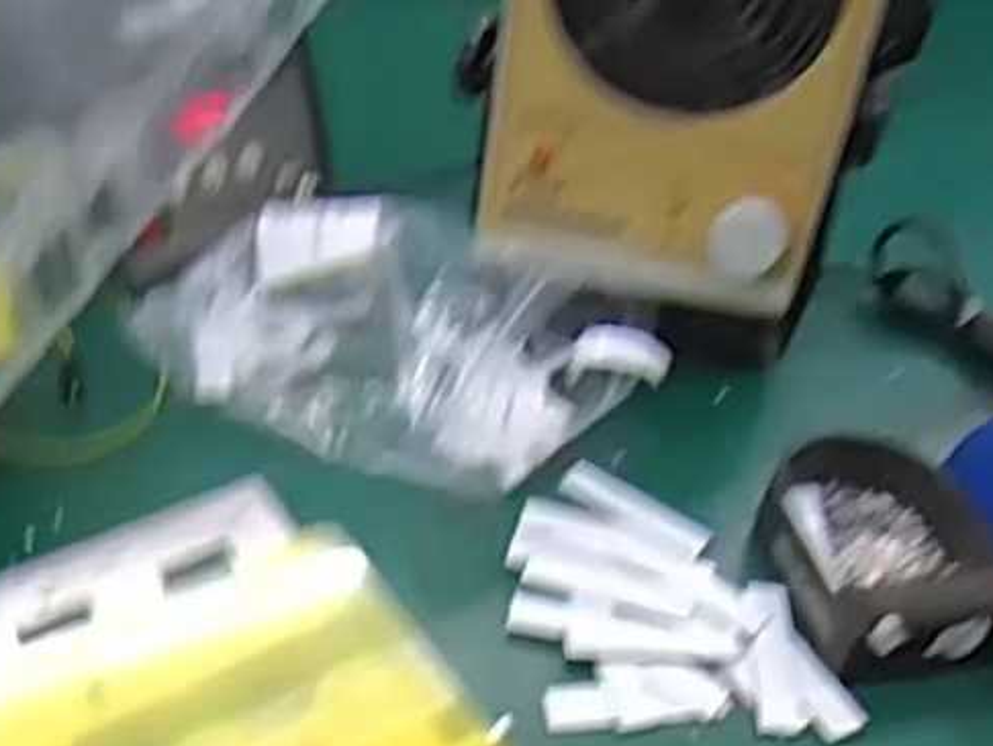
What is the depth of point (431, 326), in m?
0.503
